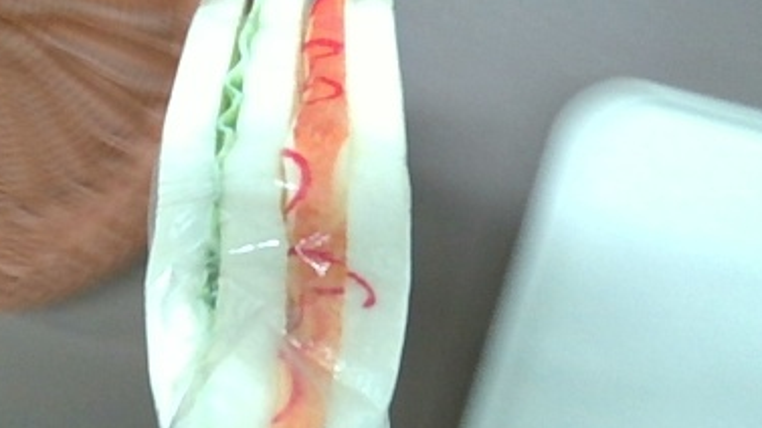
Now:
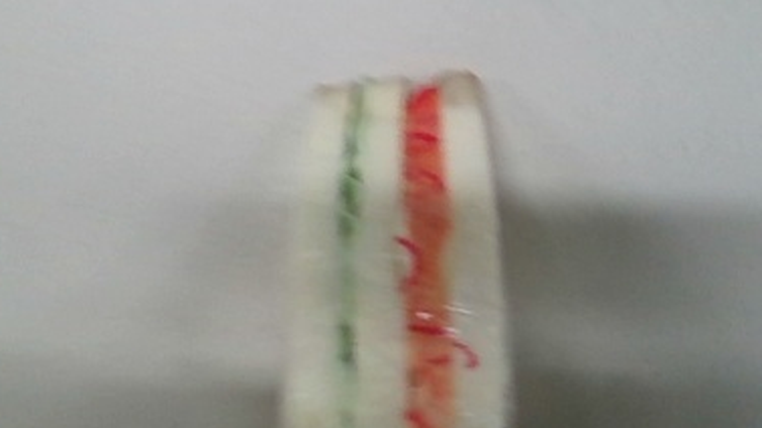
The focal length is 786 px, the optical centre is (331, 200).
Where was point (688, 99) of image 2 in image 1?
out of view
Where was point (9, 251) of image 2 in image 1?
[618, 402]
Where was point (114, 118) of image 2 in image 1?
[723, 340]
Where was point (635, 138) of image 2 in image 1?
out of view
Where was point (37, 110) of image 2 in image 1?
[673, 323]
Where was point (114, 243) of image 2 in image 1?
[692, 413]
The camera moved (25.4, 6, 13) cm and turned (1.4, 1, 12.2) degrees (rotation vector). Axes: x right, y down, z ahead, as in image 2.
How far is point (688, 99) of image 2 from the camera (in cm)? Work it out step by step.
In image 1: out of view, so can't triangulate
Estimated depth ~ 22.1 cm
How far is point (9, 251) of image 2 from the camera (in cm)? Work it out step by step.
In image 1: (618, 402)
Lens distortion: small
Corrected for the turn = (618, 402) rotated by (-1.4, -1, -12.2) degrees = (642, 357)
Shift in x = 642 - 9 = 633 px
Pixels from centre = 642 - 331 = 311 px
Depth = (focal length * move right - pixels from centre * move ahead) / shift = (786 * 25.4 - 311 * 13) / 633 = (19964.4 - 4043) / 633 = 15921.4 / 633 = 25.2 cm
